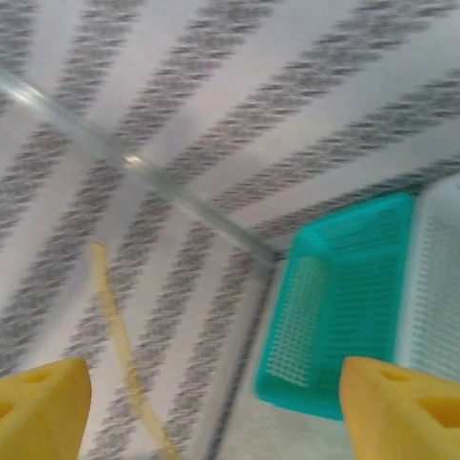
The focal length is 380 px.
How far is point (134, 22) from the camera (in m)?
0.551
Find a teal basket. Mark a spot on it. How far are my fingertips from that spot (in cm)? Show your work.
Where the fingertips would meet: at (215, 376), depth ≈ 9.3 cm
Teal basket: at (339, 301), depth ≈ 72.4 cm
Forward = object depth − fingertip depth = 72.4 − 9.3 = 63.1 cm
Right of the fingertips ≈ 24.3 cm
Down from the fingertips ≈ 9.4 cm
Straight-line distance = √(forward² + right² + down²) = √(63.1² + 24.3² + 9.4²) = 68.3 cm
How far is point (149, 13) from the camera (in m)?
0.529
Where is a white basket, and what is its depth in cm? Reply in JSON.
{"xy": [458, 331], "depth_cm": 49.0}
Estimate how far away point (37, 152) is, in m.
0.775
